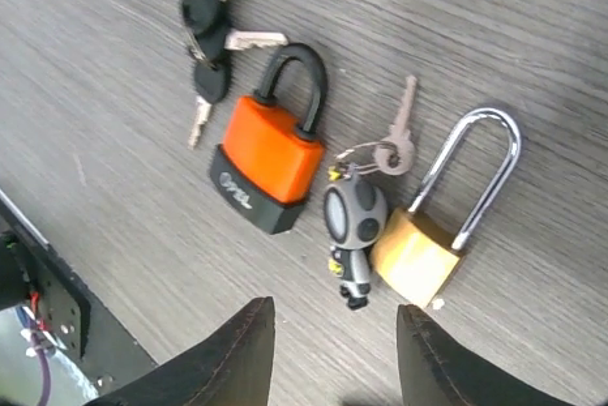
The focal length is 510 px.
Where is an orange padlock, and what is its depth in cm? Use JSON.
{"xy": [269, 156], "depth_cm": 20.2}
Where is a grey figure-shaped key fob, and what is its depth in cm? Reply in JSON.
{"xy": [354, 201], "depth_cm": 18.0}
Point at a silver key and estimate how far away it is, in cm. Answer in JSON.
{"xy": [240, 39], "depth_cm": 21.5}
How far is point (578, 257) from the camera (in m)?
0.159
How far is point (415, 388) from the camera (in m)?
0.115
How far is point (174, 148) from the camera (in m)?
0.275
